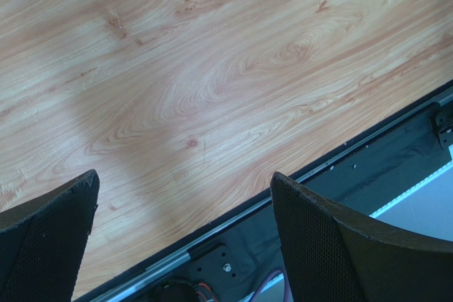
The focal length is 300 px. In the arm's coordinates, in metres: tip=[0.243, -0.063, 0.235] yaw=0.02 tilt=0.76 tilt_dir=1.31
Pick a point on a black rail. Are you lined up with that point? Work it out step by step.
Black rail: pixel (369, 152)
Spot straight below the gripper: (138, 129)
Error right in the picture: about 0.369 m
Error up in the picture: about -0.044 m
Picture right, in the arm's axes = (cos(yaw), sin(yaw)) = (cos(0.02), sin(0.02)) = (1.000, 0.020)
Picture up, in the arm's axes = (-sin(yaw), cos(yaw)) = (-0.020, 1.000)
Move = error right * picture right + error up * picture up = 0.369 * (1.000, 0.020) + (-0.044) * (-0.020, 1.000) = (0.370, -0.037) m
Goal = tip + move = (0.243, -0.063) + (0.370, -0.037) = (0.613, -0.100) m
Distance to move = sqrt(0.370^2 + (-0.037)^2) = 0.372 m
Lined up (within 0.02 m)? 0.372 >= 0.02, so no
